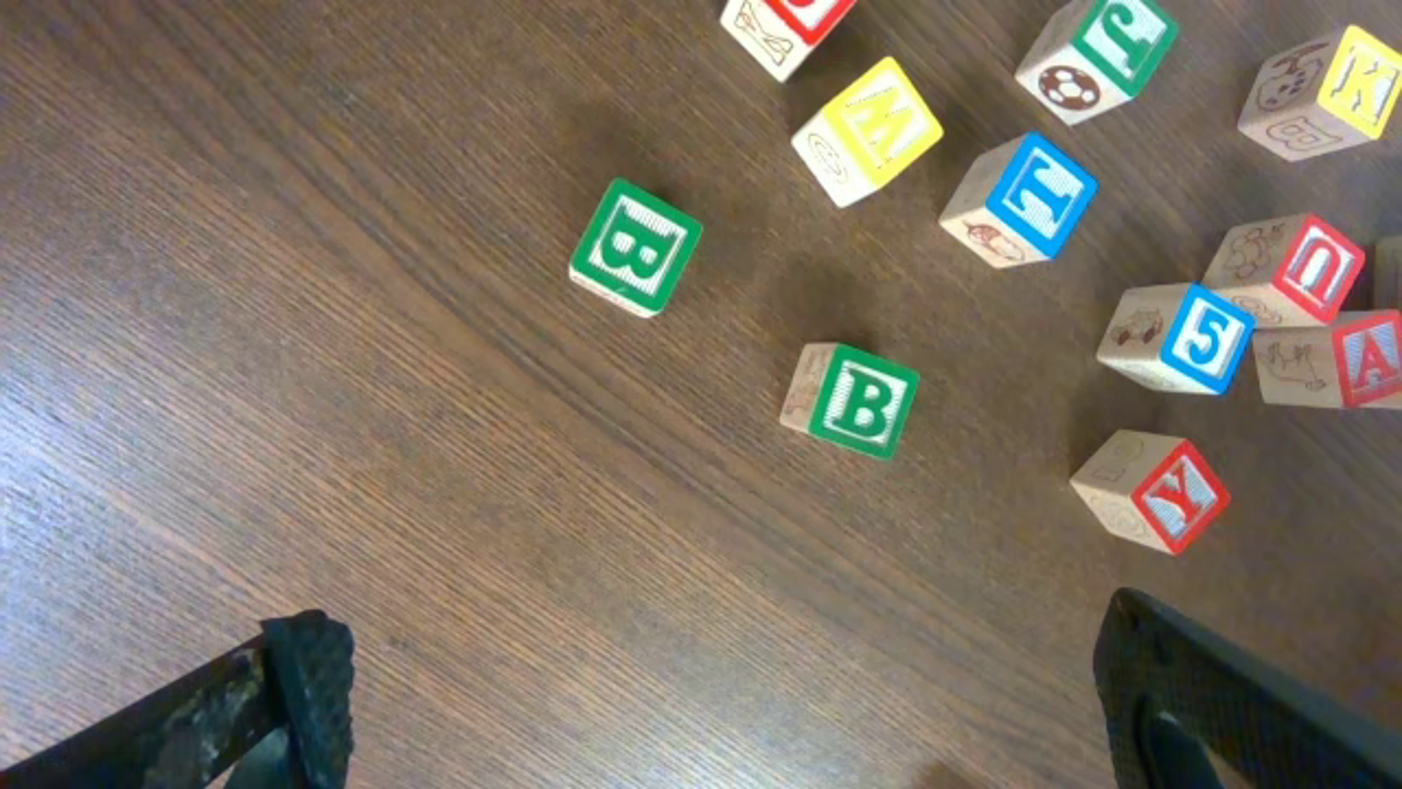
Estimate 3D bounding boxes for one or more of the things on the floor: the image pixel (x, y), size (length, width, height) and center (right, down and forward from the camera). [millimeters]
wooden alphabet block: [879, 126]; [34, 29, 31]; [51, -82, 230] mm
wooden alphabet block: [848, 397]; [34, 29, 30]; [46, 1, 235] mm
wooden alphabet block: [1019, 202]; [36, 35, 31]; [103, -64, 241] mm
wooden alphabet block: [1175, 338]; [36, 34, 30]; [167, -18, 255] mm
wooden alphabet block: [1148, 489]; [35, 34, 30]; [158, 34, 256] mm

